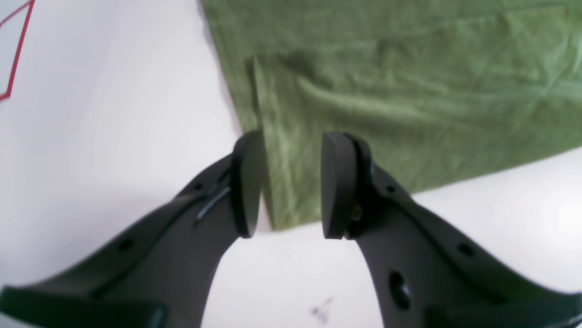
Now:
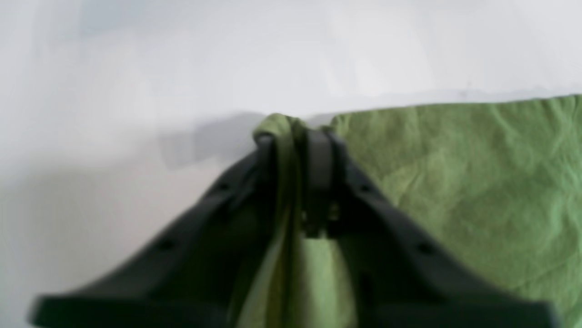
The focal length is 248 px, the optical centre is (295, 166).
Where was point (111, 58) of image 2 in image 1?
[178, 37]
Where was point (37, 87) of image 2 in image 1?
[152, 55]
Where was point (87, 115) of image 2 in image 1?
[170, 60]
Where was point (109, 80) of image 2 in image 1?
[178, 46]
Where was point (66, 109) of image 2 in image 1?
[163, 60]
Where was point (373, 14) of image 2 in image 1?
out of view
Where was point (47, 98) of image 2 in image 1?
[156, 58]
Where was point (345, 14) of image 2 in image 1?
out of view
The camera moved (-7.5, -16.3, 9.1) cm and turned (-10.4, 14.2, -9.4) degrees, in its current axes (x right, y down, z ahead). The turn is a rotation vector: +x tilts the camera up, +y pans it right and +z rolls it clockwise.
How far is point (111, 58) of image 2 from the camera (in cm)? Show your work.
Same point in image 1: (178, 37)
Lens distortion: small
Without the rotation = (178, 37) rotated by (10.4, -14.2, 9.4) degrees = (102, -88)
Shift in y = -88 − 58 = -146 px
Pixels from centre = -88 − 166 = -254 px
Depth = (focal length × move down − pixels from centre × move ahead) ÷ shift = (248 × (-16.3) − (-254) × 9.1) ÷ (-146) = (-4042.4 − (-2311.4)) ÷ (-146) = -1731 ÷ (-146) = 11.9 cm
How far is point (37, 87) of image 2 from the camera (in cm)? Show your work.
Same point in image 1: (152, 55)
Lens distortion: too large to triangulate
Depth by eye ≈ 11.2 cm
